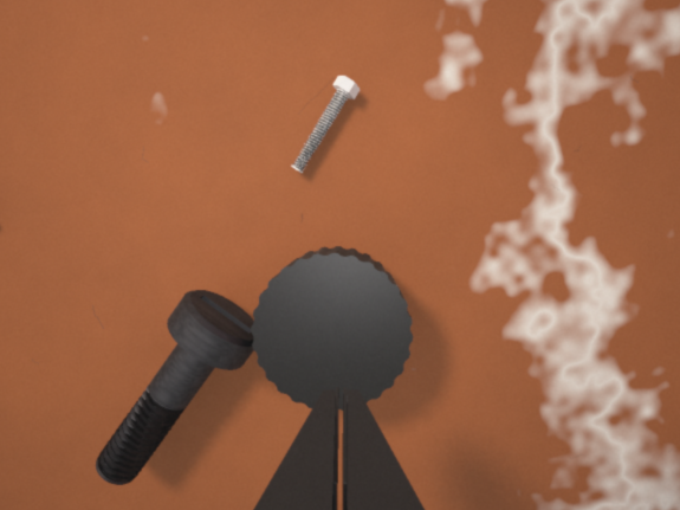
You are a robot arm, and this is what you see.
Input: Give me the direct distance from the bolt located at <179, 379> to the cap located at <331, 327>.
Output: Approx. 55mm
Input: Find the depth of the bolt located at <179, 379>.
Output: Approx. 136mm
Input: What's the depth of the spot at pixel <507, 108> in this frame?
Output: Approx. 145mm
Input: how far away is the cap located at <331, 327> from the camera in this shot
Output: Approx. 129mm
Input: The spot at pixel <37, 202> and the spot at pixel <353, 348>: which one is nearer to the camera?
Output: The spot at pixel <353, 348>
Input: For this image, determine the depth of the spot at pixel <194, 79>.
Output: Approx. 149mm
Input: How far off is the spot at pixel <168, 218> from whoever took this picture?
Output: Approx. 154mm
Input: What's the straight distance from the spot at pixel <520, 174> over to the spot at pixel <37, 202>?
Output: Approx. 181mm
